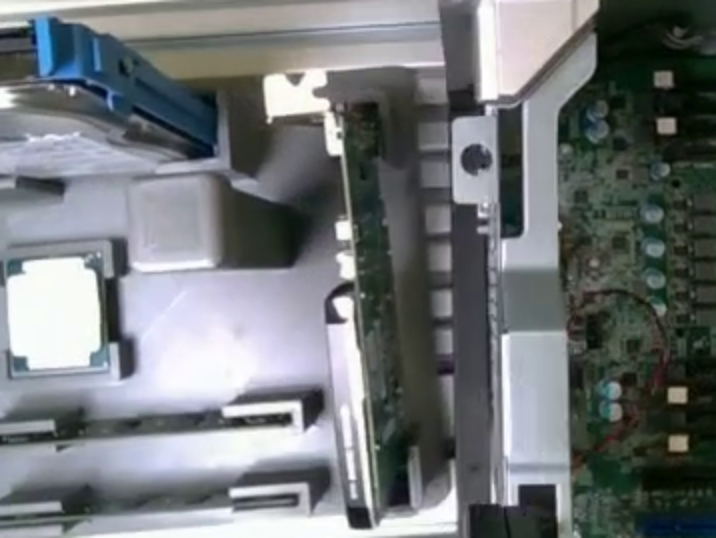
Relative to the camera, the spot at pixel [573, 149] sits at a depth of 346 millimeters.
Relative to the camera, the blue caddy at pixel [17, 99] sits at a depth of 239 millimeters.
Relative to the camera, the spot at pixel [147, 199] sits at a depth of 240 millimeters.
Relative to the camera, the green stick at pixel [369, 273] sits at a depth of 302 millimeters.
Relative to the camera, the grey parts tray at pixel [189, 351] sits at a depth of 380 millimeters.
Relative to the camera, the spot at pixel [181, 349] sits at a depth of 381 millimeters.
